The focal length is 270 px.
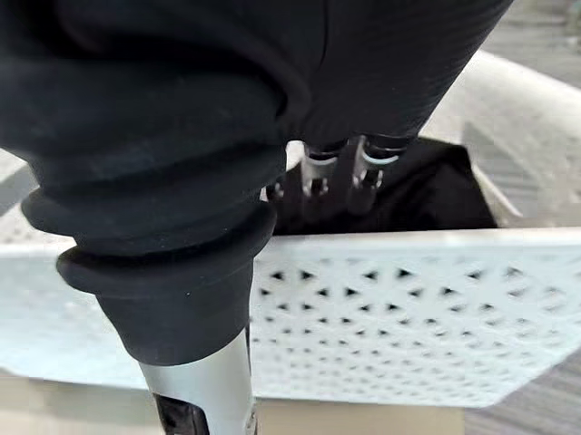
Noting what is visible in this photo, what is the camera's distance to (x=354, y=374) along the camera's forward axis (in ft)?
0.507

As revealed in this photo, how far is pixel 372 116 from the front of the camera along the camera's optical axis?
80 mm

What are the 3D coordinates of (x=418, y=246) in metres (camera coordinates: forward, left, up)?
(0.099, -0.049, -0.006)

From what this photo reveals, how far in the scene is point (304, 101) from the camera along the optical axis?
0.221 ft

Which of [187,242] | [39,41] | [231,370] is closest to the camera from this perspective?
[39,41]

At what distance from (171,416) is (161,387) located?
1.2 cm

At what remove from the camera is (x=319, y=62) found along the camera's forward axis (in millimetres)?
60

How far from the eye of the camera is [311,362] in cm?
14.7

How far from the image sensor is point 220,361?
7.6 cm

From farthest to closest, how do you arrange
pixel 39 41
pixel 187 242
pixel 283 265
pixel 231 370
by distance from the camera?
1. pixel 283 265
2. pixel 231 370
3. pixel 187 242
4. pixel 39 41

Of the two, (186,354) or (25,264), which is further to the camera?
(25,264)

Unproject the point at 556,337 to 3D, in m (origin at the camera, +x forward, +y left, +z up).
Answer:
(0.126, -0.128, -0.051)

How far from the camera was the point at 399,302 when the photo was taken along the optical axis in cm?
11.5

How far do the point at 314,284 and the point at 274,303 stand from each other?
0.81 inches

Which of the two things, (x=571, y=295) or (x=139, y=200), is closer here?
(x=139, y=200)

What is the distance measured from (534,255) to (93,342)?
0.212 m

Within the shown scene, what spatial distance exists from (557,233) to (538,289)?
0.025 metres

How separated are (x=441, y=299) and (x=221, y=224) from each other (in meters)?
0.099

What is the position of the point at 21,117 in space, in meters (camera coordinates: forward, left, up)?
(0.041, 0.040, 0.017)

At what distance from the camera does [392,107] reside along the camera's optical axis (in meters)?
0.077

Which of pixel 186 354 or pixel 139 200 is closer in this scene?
pixel 139 200

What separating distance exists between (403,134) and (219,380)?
96mm

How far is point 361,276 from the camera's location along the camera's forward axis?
0.107 m
